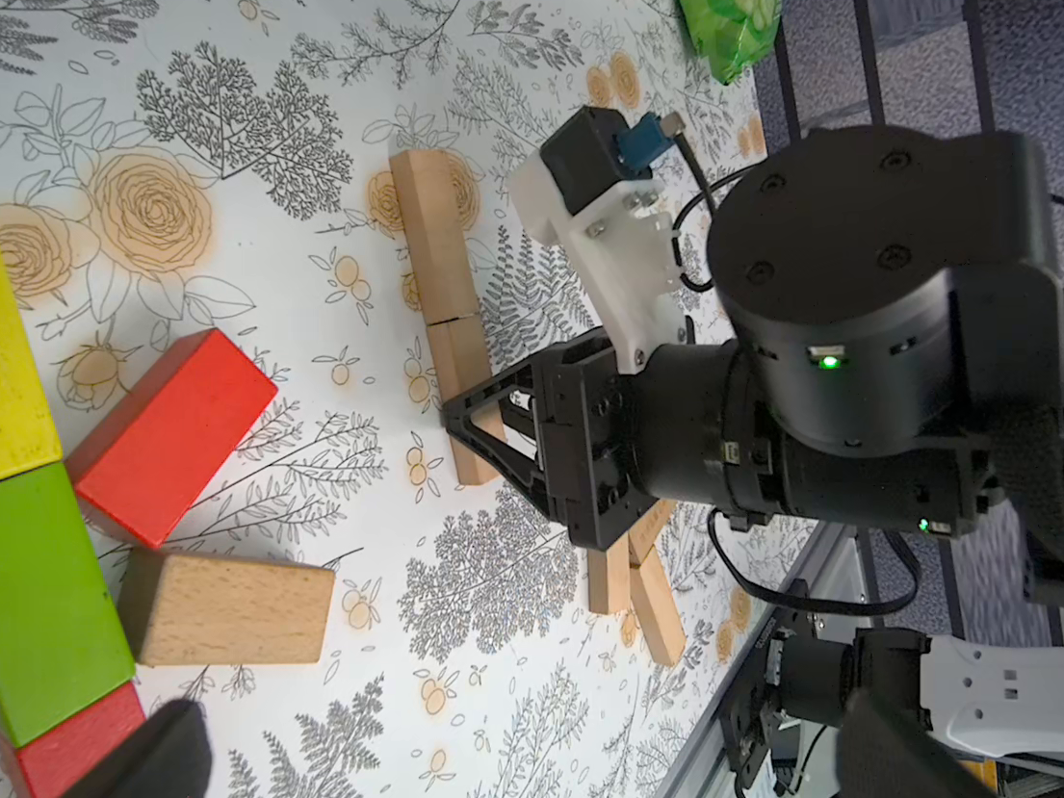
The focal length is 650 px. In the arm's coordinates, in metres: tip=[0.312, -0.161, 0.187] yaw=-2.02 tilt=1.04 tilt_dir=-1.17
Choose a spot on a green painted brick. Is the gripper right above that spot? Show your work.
Green painted brick: at (6, 545)
Where the gripper would land: (149, 632)
Gap right in the image ≈ -0.037 m
Gap up in the image ≈ 0.023 m
Image right, in the arm's axes = (cos(yaw), sin(yaw)) = (cos(-2.02), sin(-2.02)) = (-0.434, -0.901)
Image up, in the arm's axes = (-sin(yaw), cos(yaw)) = (0.901, -0.434)
Move = gap right × image right + gap up × image up = -0.037 × (-0.434, -0.901) + 0.023 × (0.901, -0.434) = (0.037, 0.023) m
Goal = tip + move = (0.312, -0.161) + (0.037, 0.023) = (0.349, -0.138) m
Distance to move = √(0.037² + 0.023²) = 0.044 m
Lined up (within 0.02 m)? 0.044 ≥ 0.02, so no
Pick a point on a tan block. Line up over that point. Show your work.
Tan block: at (205, 609)
Where the gripper would land: (149, 632)
Gap right in the image ≈ 0.016 m
Gap up in the image ≈ 0.004 m
Image right, in the arm's axes = (cos(yaw), sin(yaw)) = (cos(-2.02), sin(-2.02)) = (-0.434, -0.901)
Image up, in the arm's axes = (-sin(yaw), cos(yaw)) = (0.901, -0.434)
Move = gap right × image right + gap up × image up = 0.016 × (-0.434, -0.901) + 0.004 × (0.901, -0.434) = (-0.003, -0.016) m
Goal = tip + move = (0.312, -0.161) + (-0.003, -0.016) = (0.309, -0.177) m
Distance to move = √((-0.003)² + (-0.016)²) = 0.016 m
Lined up to begin with (within 0.02 m)? 0.016 < 0.02, so yes
